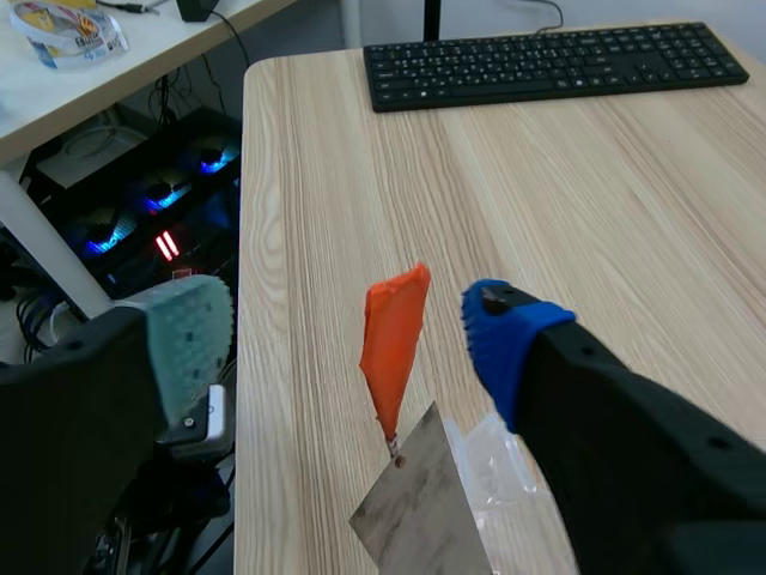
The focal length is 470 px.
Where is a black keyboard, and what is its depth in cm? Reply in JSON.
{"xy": [552, 66], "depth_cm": 51.4}
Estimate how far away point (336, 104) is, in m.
0.498
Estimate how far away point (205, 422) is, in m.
0.291
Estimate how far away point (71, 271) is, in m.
0.593
